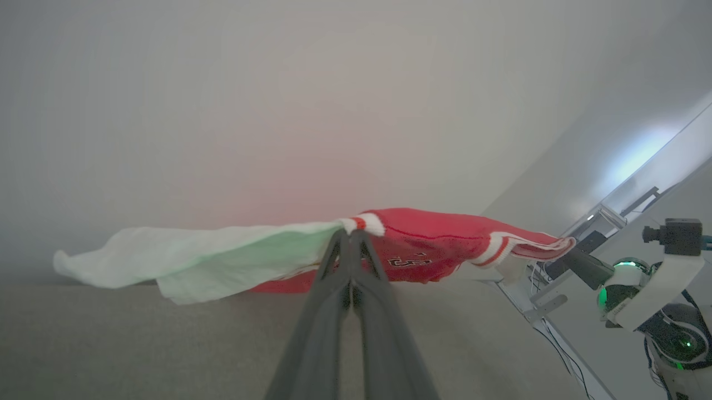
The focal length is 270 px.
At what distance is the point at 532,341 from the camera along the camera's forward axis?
0.612m

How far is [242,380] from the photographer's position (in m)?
0.249

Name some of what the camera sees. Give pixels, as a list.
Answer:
- white sleeve [194, 256]
- garment [445, 245]
